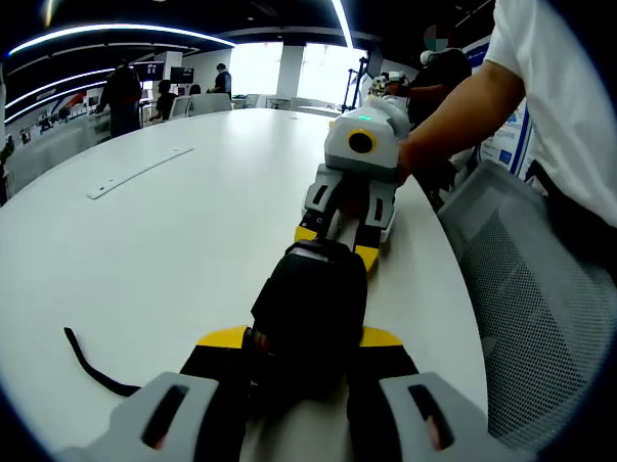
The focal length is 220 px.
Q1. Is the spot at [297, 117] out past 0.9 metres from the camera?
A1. Yes

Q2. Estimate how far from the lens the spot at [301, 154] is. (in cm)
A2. I'd estimate 51.7 centimetres.

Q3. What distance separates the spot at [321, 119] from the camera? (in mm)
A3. I'd say 1397 millimetres.

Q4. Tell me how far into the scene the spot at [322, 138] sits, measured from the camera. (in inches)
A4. 29.9 inches from the camera.

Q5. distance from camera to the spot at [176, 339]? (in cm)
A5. About 11.9 centimetres from the camera.

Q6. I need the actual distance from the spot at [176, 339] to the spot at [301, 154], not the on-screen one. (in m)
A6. Around 0.487 metres, point to point.

